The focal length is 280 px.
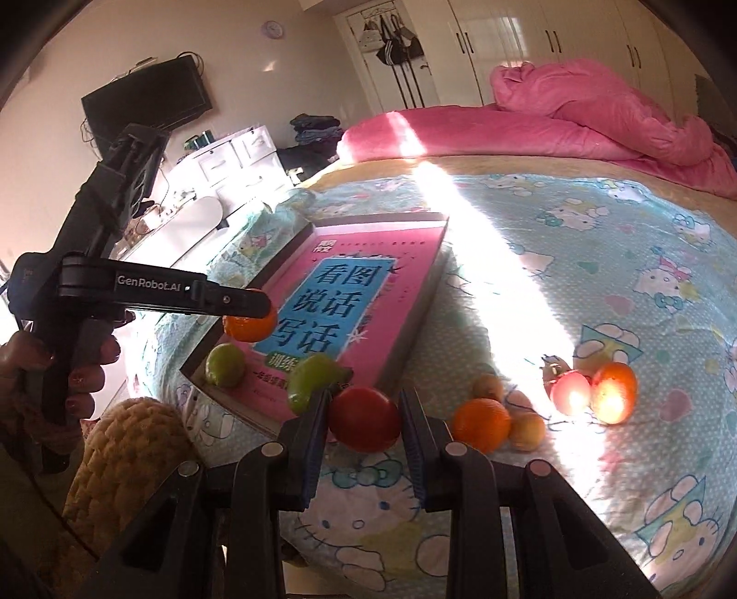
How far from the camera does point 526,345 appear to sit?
0.205 m

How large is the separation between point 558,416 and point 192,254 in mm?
1374

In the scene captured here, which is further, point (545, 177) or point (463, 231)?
point (545, 177)

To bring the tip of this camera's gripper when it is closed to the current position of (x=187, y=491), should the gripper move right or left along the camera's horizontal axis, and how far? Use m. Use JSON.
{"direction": "left", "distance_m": 0.047}

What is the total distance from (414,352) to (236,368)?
0.169 meters

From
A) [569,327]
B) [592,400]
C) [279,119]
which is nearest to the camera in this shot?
[592,400]

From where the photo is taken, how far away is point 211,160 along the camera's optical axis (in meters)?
1.135

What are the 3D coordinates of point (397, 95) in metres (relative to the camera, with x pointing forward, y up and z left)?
(2.491, 2.648, -0.376)

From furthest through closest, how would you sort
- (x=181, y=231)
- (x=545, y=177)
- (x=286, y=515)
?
(x=181, y=231)
(x=545, y=177)
(x=286, y=515)

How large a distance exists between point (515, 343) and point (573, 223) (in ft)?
0.788

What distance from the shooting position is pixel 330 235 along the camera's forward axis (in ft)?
1.406

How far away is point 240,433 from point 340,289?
0.629ft

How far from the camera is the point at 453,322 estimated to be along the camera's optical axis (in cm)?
24.7

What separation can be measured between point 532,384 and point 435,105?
11.205 ft

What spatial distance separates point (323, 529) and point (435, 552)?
81 millimetres

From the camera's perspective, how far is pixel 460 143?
2.041 feet

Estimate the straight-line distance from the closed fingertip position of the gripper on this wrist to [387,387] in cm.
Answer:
8.1

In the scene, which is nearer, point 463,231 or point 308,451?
point 308,451

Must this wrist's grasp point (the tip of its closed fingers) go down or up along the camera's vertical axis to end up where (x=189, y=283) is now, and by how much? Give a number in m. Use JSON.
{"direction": "up", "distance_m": 0.056}

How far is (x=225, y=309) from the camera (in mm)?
165

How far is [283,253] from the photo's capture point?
39.1cm

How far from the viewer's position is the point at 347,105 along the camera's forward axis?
2394 millimetres

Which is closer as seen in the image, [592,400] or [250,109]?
[592,400]

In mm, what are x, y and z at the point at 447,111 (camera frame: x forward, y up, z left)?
(736, 720, -278)

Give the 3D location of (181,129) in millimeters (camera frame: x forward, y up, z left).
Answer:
(1132, 1169, 1112)

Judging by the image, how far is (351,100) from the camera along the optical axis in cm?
242.3

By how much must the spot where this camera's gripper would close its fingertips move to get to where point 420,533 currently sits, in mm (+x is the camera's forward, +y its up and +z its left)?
(6, -92, -33)
